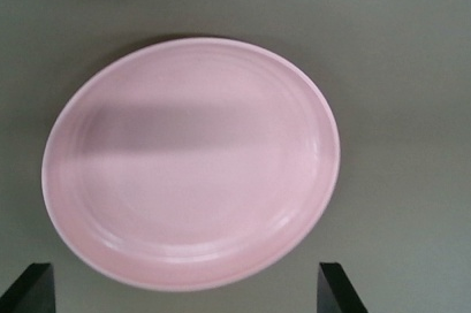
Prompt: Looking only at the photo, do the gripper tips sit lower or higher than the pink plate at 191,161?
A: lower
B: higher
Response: A

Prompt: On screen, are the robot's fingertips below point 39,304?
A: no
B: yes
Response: A

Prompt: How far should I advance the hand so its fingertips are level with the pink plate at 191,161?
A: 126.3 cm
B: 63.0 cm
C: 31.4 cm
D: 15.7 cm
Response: D

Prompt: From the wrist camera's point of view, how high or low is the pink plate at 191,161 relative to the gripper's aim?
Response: 0.7 cm up

